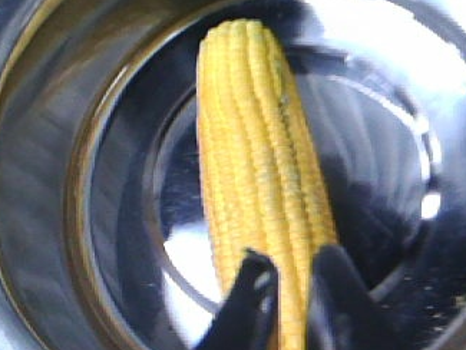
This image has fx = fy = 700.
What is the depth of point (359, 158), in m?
0.32
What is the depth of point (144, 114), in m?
0.34
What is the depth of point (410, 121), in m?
0.32
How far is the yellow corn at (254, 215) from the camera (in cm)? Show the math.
Physical span: about 4.7 cm
Endpoints: (208, 223), (330, 202)
Apparent span = sqrt((330 - 208)^2 + (223 - 202)^2) = 124 px
Depth = focal length * physical span / apparent span = 700 * 4.7 / 124 = 26.5 cm
